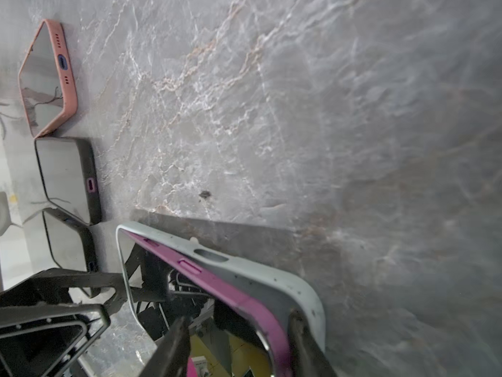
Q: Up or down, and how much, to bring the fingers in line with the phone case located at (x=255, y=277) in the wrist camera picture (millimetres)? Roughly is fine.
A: up 15 mm
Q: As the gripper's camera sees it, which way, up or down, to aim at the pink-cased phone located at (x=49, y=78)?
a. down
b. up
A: b
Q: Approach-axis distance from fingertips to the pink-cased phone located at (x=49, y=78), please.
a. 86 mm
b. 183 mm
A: b
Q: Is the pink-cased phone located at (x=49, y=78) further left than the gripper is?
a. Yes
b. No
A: a
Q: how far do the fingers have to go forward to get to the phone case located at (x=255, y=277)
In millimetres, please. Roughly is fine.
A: 11 mm
